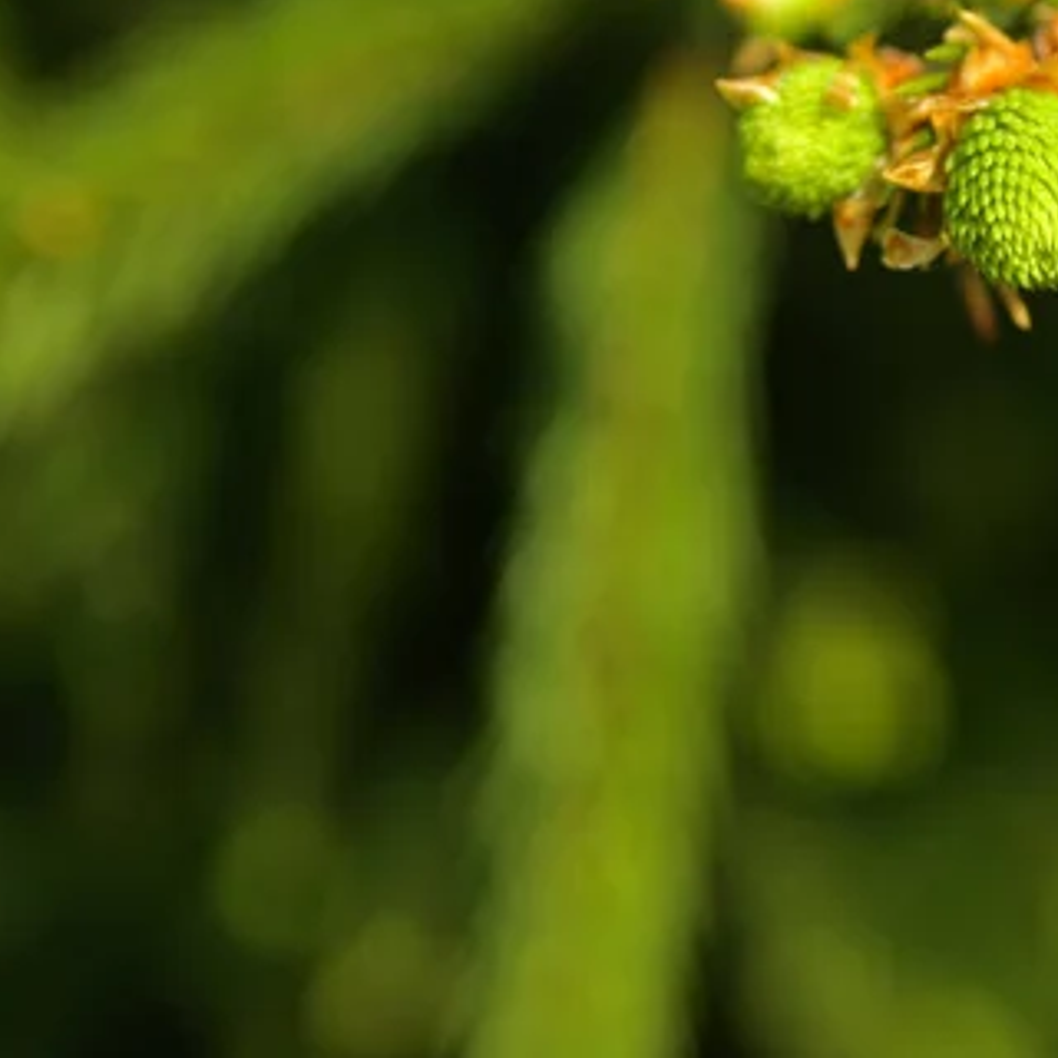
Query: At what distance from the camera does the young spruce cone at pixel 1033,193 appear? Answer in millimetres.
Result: Close to 180 millimetres.
